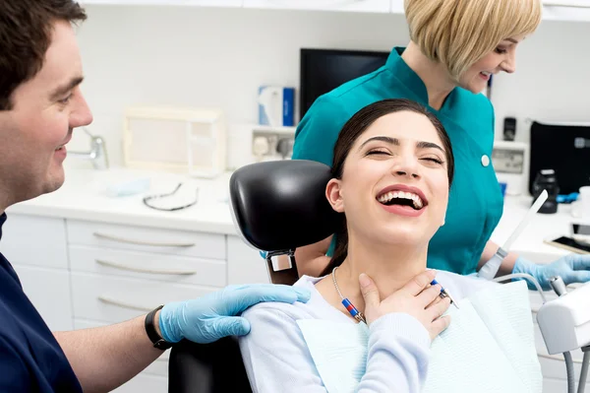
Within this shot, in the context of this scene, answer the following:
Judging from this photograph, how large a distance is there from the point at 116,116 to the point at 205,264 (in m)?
0.98

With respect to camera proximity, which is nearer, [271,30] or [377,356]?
[377,356]

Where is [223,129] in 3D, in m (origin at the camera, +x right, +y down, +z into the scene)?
(-0.31, -0.29, 2.81)

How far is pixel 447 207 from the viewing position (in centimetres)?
146

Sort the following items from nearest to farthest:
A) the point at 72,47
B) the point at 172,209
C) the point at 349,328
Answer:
the point at 72,47, the point at 349,328, the point at 172,209

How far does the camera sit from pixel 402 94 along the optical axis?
1.49 meters

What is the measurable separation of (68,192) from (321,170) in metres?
1.59

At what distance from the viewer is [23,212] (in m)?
2.46

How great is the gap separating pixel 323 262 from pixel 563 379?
1232mm

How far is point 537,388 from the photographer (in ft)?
3.92

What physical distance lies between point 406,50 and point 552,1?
0.86 metres

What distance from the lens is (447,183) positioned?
49.4 inches

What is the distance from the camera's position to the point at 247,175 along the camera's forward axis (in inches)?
48.3

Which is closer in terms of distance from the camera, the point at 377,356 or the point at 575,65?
the point at 377,356

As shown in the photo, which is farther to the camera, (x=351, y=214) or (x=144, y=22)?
(x=144, y=22)

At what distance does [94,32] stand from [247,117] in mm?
786

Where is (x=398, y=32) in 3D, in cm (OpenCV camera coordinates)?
(42, -66, 262)

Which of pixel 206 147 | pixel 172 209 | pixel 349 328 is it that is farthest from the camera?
pixel 206 147

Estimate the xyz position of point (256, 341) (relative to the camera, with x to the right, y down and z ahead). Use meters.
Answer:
(-0.07, 0.25, 1.13)

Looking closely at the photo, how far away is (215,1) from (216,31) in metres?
0.42

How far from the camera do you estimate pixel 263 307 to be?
117 cm

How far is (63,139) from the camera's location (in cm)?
98

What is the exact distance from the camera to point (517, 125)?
2.62 meters
